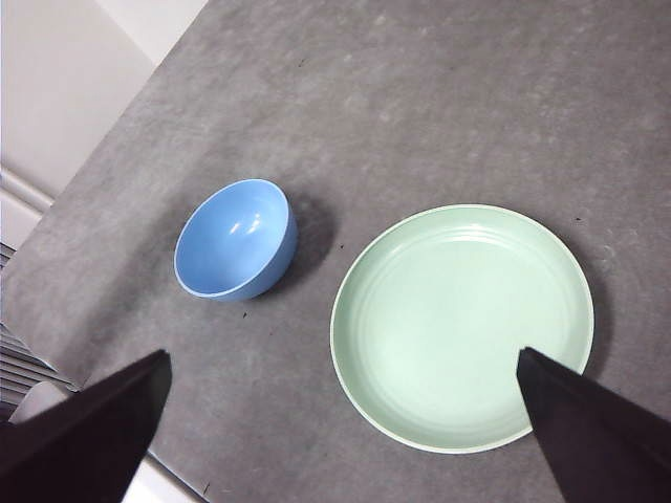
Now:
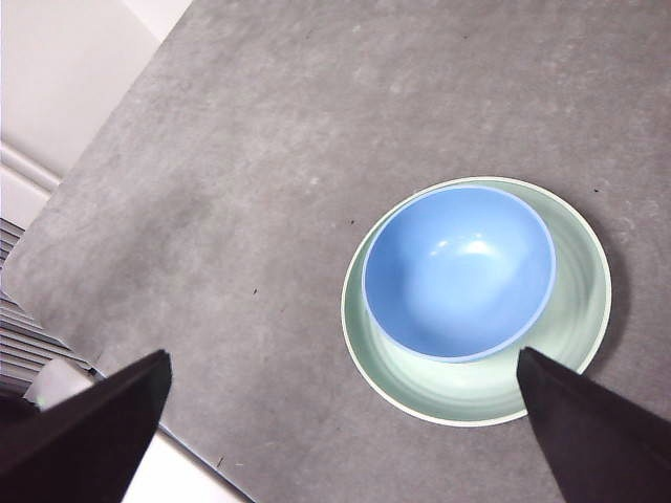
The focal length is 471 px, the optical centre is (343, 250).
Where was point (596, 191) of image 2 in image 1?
[578, 219]
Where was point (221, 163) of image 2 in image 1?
[213, 187]
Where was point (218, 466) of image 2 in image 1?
[204, 493]
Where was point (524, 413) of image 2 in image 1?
[509, 438]
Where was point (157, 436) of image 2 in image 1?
[145, 460]
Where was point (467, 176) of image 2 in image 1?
[453, 203]
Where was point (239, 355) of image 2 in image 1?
[227, 379]
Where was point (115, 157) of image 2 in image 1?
[108, 179]
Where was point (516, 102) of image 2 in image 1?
[501, 132]
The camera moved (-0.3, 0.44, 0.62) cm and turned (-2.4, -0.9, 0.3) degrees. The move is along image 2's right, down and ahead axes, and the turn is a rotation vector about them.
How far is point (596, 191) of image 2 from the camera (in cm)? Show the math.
In image 1: (578, 219)
Lens distortion: small
With the camera's turn undone = (578, 219) rotated by (2.4, 0.9, -0.3) degrees = (588, 198)
Shift in x = 588 - 596 = -8 px, too small to triangulate
Estimated depth ≈ 37.1 cm
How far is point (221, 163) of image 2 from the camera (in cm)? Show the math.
In image 1: (213, 187)
Lens distortion: small
With the camera's turn undone = (213, 187) rotated by (2.4, 0.9, -0.3) degrees = (220, 168)
Shift in y = 168 - 163 = 5 px, too small to triangulate
Estimated depth ≈ 59.3 cm
